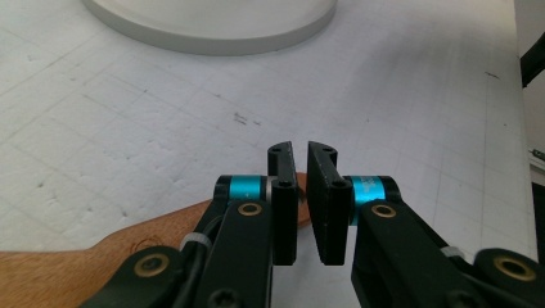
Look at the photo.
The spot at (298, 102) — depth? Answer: Approximately 169 millimeters.
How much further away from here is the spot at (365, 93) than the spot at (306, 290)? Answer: Just about 69 millimeters.
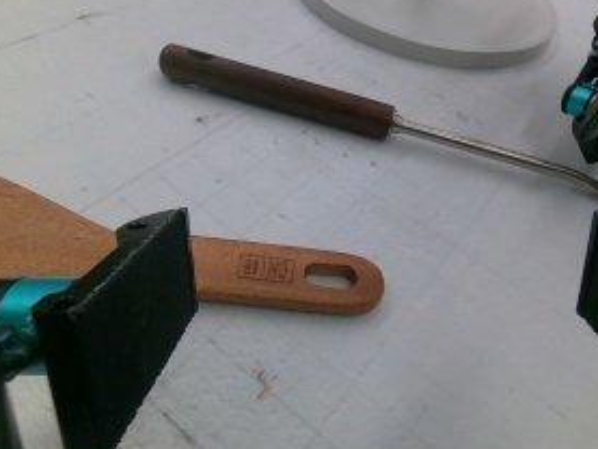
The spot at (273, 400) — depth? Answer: Approximately 154 millimeters.
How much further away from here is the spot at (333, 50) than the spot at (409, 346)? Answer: Just about 125 millimeters.
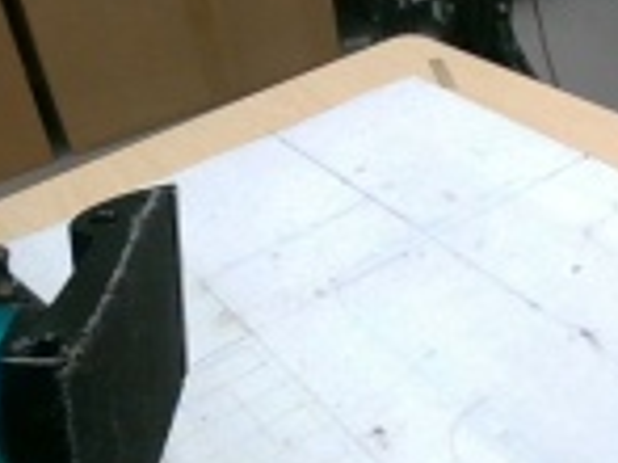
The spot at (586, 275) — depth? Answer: Approximately 498 millimeters.
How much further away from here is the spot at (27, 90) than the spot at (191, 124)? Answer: Just about 1322 millimeters.
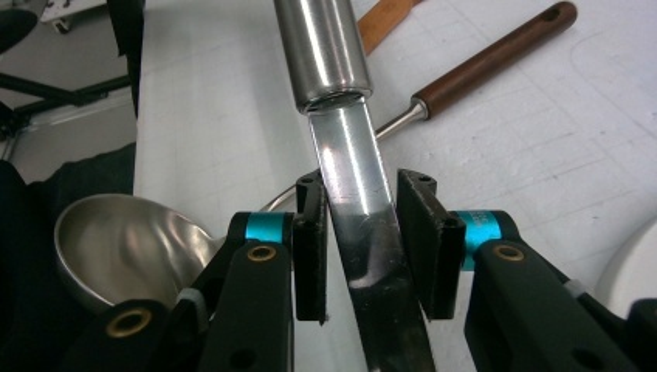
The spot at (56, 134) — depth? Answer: Approximately 1282 millimeters.
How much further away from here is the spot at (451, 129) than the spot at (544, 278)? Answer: Just about 130 millimeters.
